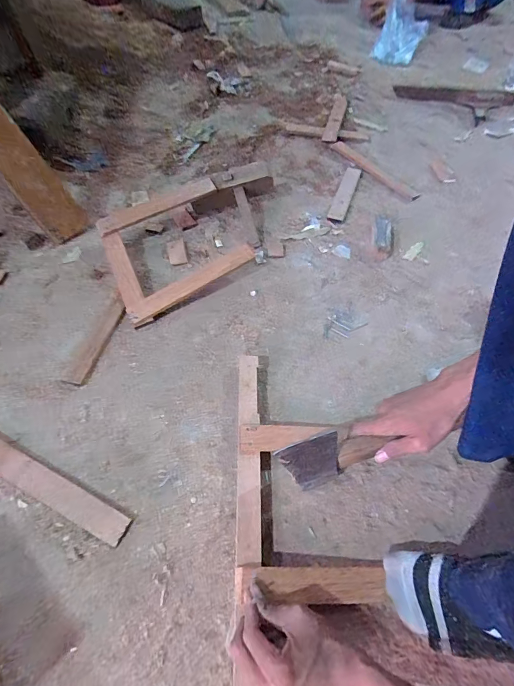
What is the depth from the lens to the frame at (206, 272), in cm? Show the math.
Edges: (105, 254), (272, 187)
Real size across the view ≈ 35.7 cm
Apparent size = √((272 - 105)² + (254 - 187)²) = 180 px
Focal length ≈ 360 px
Depth = focal length · real size / apparent size = 360 · 35.7 / 180 = 71.4 cm
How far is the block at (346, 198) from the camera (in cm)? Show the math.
Edges: (354, 167), (333, 222)
Real size across the view ≈ 14.3 cm
Apparent size = √((354 - 333)² + (222 - 167)²) = 59 px
Depth = focal length · real size / apparent size = 360 · 14.3 / 59 = 87.3 cm
